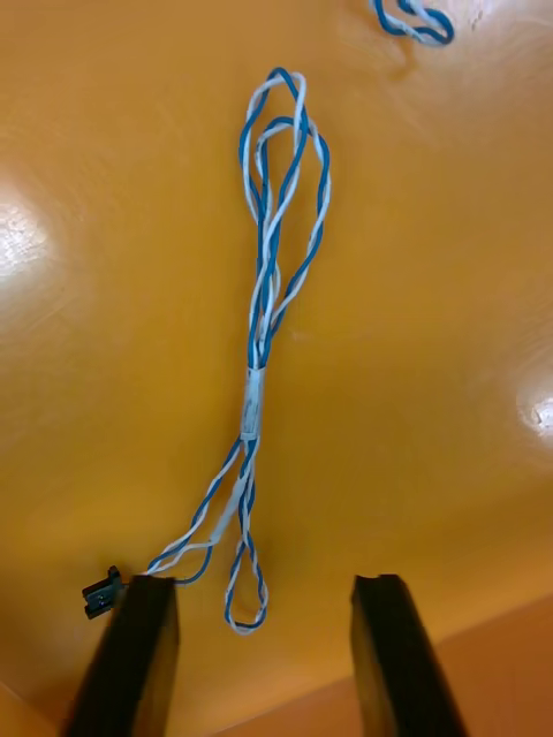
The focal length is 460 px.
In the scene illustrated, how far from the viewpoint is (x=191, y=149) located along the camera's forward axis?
0.09 metres

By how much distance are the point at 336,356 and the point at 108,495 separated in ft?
0.24

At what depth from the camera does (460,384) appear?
11.9 cm

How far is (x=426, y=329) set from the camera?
0.11 m

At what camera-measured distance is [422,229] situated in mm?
103

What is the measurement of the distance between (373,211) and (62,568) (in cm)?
12.9

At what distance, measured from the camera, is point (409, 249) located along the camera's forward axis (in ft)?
0.34

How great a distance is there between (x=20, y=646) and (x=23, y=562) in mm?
35

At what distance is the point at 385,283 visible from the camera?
0.11m

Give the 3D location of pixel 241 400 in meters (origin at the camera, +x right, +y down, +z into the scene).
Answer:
(-0.006, 0.008, 0.116)

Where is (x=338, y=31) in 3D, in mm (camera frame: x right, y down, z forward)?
(14, -66, 88)

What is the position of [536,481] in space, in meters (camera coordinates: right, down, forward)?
(0.079, 0.033, 0.132)

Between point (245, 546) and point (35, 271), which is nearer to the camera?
point (35, 271)

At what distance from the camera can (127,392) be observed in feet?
0.37

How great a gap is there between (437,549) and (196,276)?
0.357ft

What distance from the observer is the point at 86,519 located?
126 millimetres

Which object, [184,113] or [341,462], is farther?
[341,462]

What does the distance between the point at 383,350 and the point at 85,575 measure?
0.351ft

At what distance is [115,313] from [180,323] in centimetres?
1.5

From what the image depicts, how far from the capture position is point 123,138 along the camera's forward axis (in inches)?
3.63

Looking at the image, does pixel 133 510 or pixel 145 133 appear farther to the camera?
pixel 133 510
